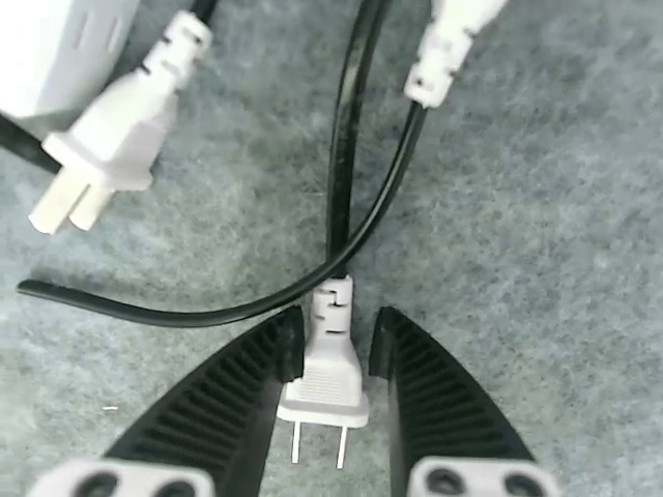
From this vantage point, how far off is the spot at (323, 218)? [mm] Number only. 116
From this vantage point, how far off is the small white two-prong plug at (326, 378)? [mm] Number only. 118
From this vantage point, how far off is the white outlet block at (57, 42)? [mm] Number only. 77
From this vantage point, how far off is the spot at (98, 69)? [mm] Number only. 92
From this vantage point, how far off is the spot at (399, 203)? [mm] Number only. 113
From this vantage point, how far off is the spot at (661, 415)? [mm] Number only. 131
